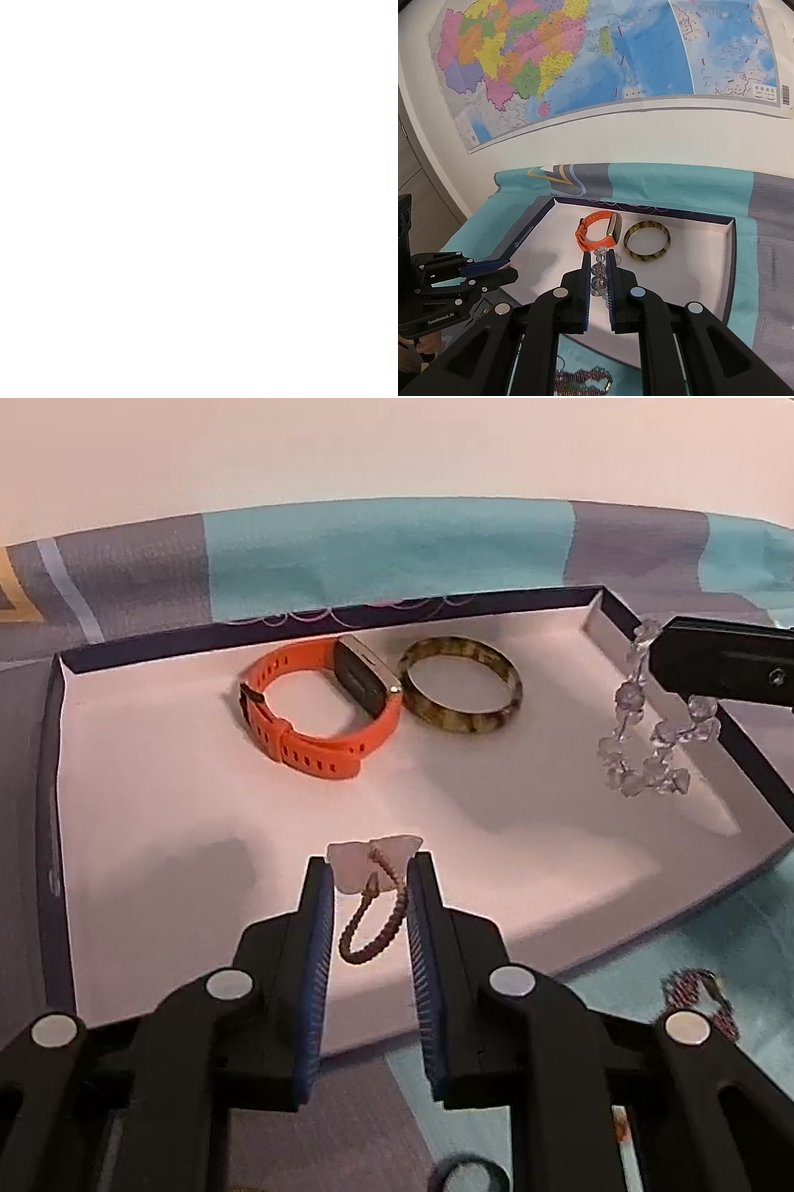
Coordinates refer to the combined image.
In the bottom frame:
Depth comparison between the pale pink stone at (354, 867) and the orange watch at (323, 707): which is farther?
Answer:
The orange watch.
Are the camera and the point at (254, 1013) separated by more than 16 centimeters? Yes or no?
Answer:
No.
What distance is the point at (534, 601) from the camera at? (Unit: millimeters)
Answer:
299 millimeters.
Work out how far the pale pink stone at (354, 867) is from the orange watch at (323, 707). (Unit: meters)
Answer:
0.135 meters.
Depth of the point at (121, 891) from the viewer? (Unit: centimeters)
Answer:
18.6 centimeters.
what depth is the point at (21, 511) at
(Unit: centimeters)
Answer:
23.3 centimeters.
